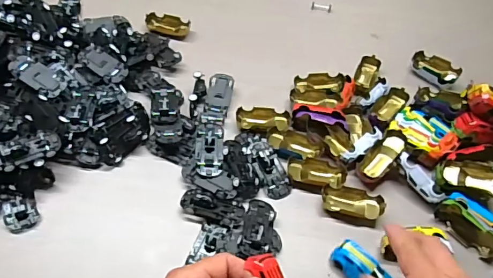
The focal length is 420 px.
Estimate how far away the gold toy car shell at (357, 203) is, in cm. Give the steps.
Opposite edges: (322, 195), (385, 209)
Physical size: about 6.8 cm
Size in pixels = sqrt((385 - 322)^2 + (209 - 195)^2) = 65 px
Depth = focal length * physical size / size in pixels = 420 * 6.8 / 65 = 43.9 cm
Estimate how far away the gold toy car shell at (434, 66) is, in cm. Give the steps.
Opposite edges: (411, 58), (457, 79)
Physical size: about 7.0 cm
Size in pixels = sqrt((457 - 411)^2 + (79 - 58)^2) = 51 px
Depth = focal length * physical size / size in pixels = 420 * 7.0 / 51 = 57.6 cm
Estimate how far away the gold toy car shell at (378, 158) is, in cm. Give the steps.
Opposite edges: (402, 133), (361, 182)
Physical size: about 7.2 cm
Size in pixels = sqrt((402 - 361)^2 + (182 - 133)^2) = 64 px
Depth = focal length * physical size / size in pixels = 420 * 7.2 / 64 = 47.2 cm
